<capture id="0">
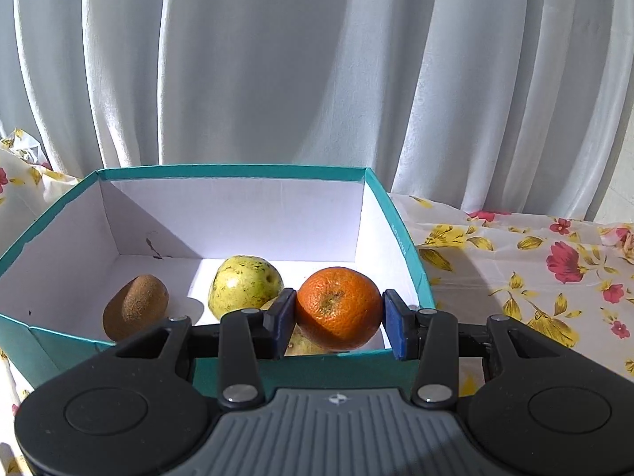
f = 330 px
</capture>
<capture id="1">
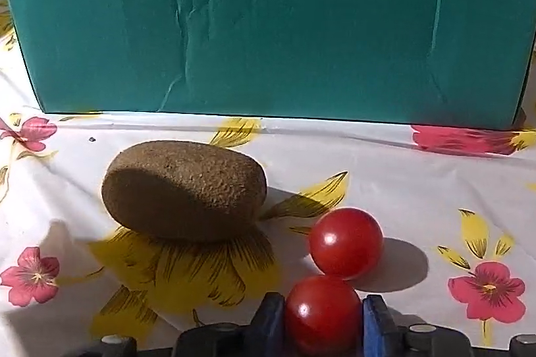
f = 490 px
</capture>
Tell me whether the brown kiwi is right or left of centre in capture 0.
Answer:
Left
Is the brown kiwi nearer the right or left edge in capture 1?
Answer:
Left
